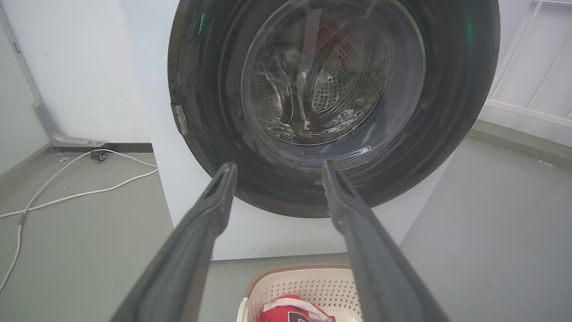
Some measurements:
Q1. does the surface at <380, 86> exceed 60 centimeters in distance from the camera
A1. Nope.

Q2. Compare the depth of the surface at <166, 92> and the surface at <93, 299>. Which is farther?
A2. The surface at <93, 299>.

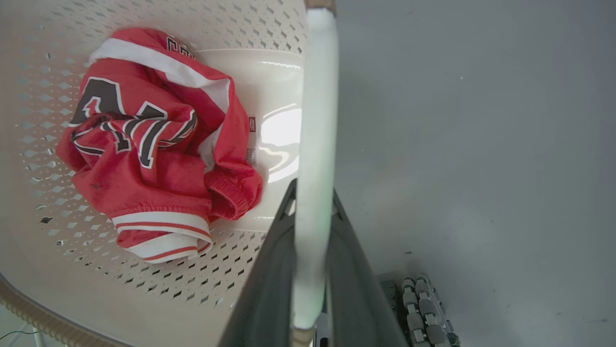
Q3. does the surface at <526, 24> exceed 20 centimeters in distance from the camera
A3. Yep.

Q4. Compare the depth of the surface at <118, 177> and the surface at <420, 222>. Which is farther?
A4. The surface at <420, 222>.

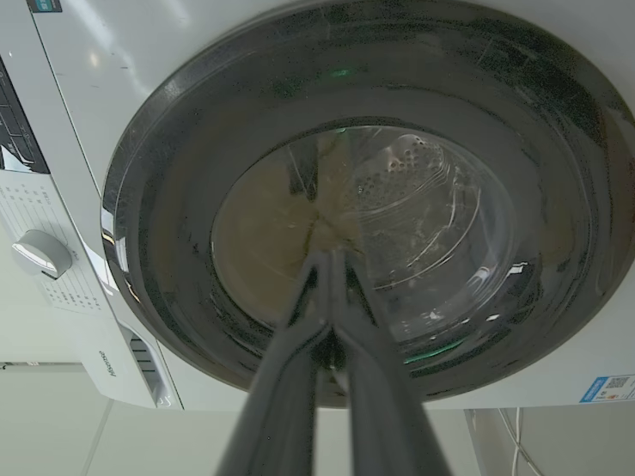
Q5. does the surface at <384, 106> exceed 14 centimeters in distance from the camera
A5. Yep.

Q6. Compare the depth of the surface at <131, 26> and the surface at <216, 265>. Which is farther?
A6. The surface at <216, 265>.

